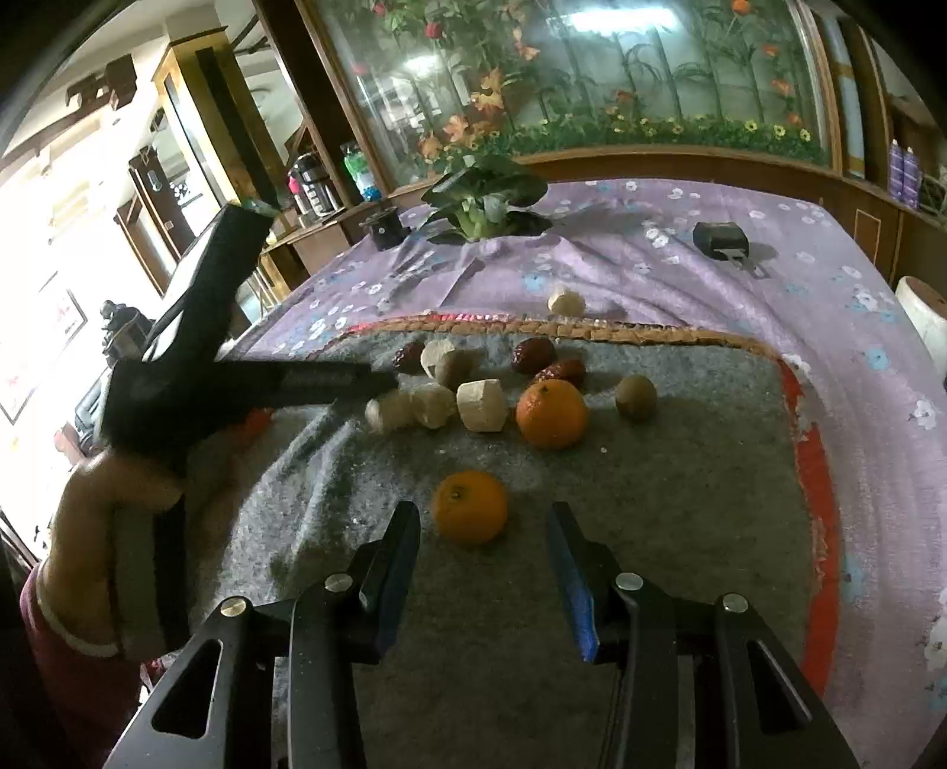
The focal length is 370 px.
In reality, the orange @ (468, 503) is 3 centimeters wide.
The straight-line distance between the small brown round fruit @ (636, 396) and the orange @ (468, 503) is 10 centimeters.
